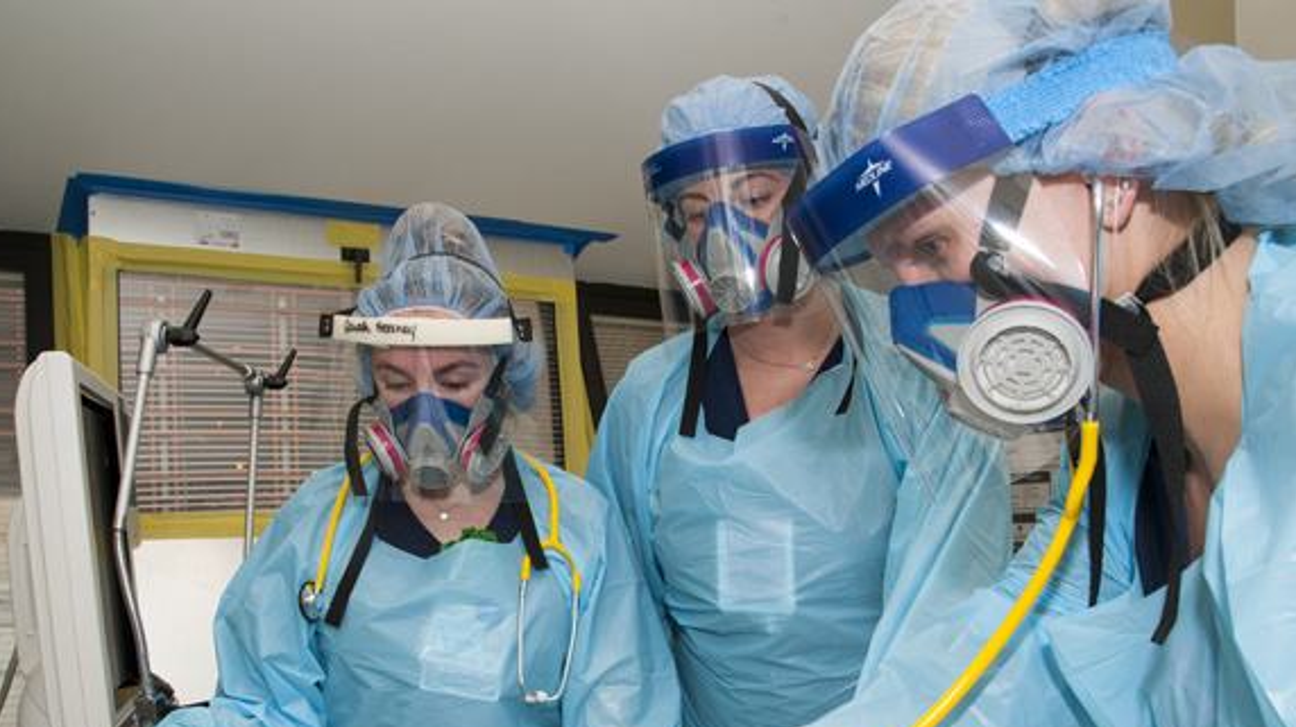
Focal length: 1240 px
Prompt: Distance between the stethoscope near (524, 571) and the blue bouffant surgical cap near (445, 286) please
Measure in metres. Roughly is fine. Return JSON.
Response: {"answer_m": 0.4}

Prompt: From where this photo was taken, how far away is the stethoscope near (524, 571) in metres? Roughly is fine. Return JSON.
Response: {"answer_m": 1.4}

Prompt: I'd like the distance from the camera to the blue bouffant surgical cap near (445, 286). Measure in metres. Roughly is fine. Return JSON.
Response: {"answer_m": 1.5}

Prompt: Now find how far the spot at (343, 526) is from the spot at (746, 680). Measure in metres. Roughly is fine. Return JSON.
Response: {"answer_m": 0.5}

